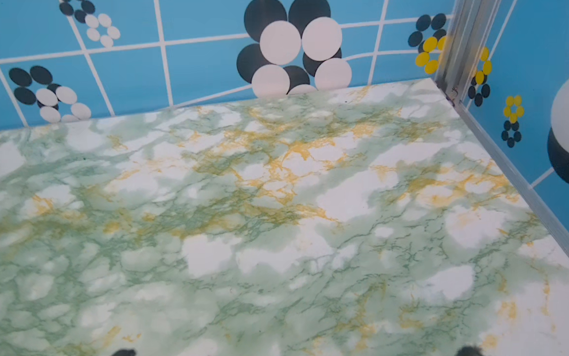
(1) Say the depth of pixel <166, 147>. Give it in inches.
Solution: Around 15.6 inches.
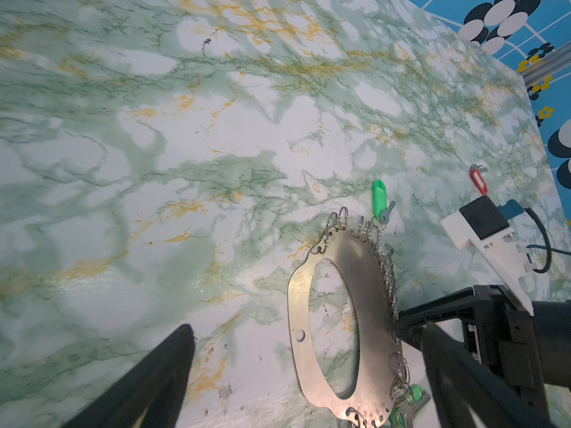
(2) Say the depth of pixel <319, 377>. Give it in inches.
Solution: Around 8.6 inches.
